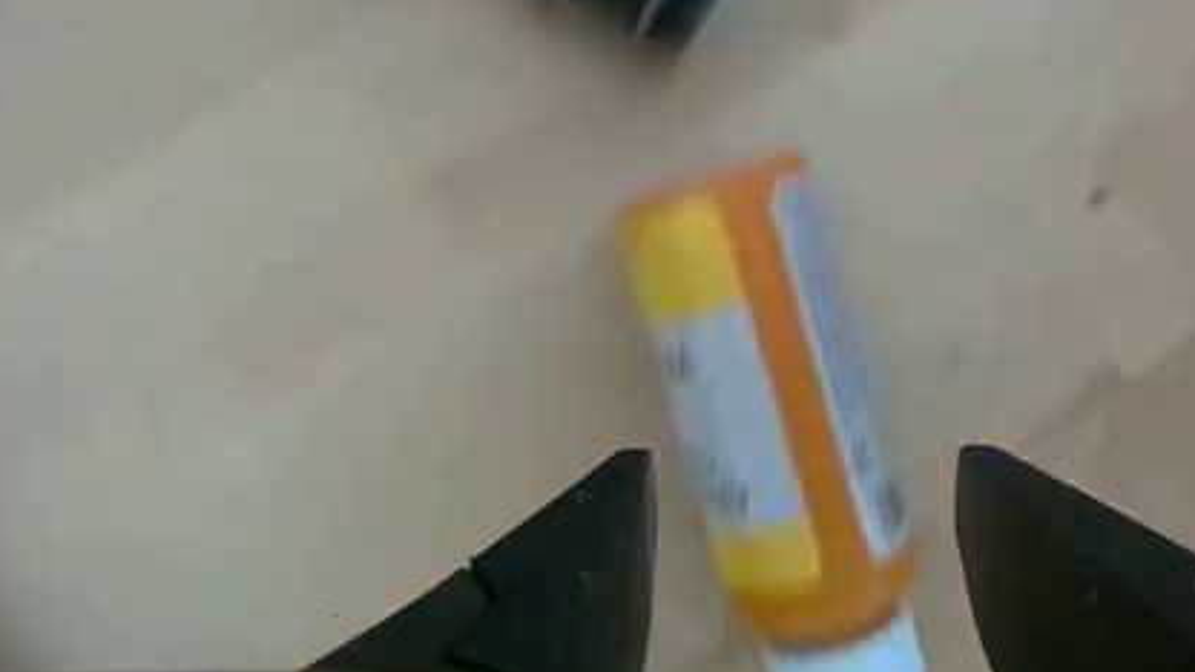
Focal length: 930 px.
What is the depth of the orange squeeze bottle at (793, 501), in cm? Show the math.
Real size ≈ 3.2 cm
Endpoints: (704, 528), (894, 471)
Size in the image = √((894 − 704)² + (528 − 471)²) = 198 px
Distance from the camera = focal length × real size / size in the image = 930 × 3.2 / 198 = 15.0 cm
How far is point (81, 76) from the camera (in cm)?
15.0
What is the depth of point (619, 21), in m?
0.150
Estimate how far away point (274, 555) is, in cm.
15.7
